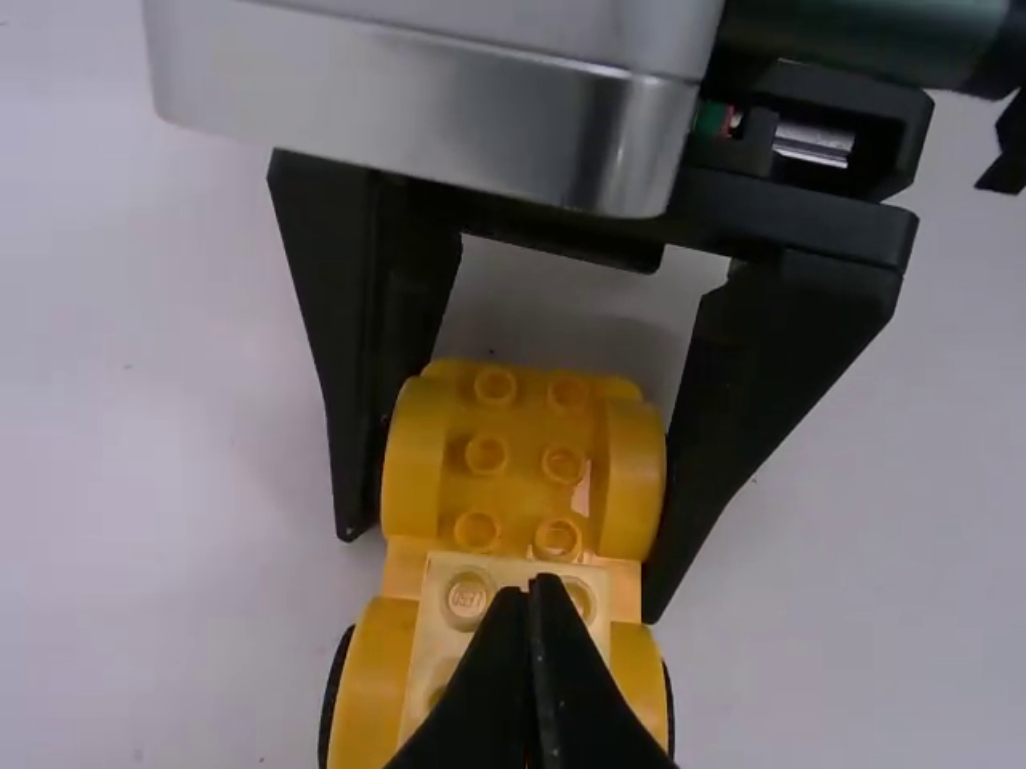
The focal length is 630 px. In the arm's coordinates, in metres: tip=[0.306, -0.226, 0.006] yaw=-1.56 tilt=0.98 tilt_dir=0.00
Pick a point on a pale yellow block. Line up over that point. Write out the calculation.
Pale yellow block: at (465, 596)
Spot straight below the gripper: (525, 656)
Error right in the picture ≈ -0.011 m
Error up in the picture ≈ 0.004 m
Picture right, in the arm's axes = (cos(yaw), sin(yaw)) = (cos(-1.56), sin(-1.56)) = (0.011, -1.000)
Picture up, in the arm's axes = (-sin(yaw), cos(yaw)) = (1.000, 0.011)
Move = error right * picture right + error up * picture up = -0.011 * (0.011, -1.000) + 0.004 * (1.000, 0.011) = (0.004, 0.011) m
Target = tip + move = (0.306, -0.226) + (0.004, 0.011) = (0.310, -0.215) m
Distance to move = sqrt(0.004^2 + 0.011^2) = 0.012 m
Lined up to begin with (within 0.02 m)? 0.012 < 0.02, so yes
